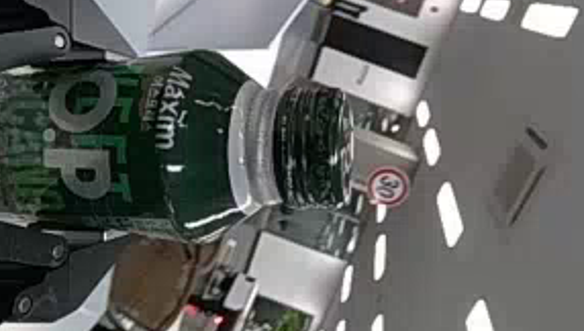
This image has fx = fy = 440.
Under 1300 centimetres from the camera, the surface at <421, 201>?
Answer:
yes
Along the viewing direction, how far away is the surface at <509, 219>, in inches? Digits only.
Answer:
145.3
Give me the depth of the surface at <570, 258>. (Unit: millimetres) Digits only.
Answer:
2751
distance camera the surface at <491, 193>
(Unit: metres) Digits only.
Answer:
4.202
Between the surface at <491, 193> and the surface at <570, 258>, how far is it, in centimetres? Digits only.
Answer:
149.6
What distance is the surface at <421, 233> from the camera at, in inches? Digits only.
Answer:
225.6
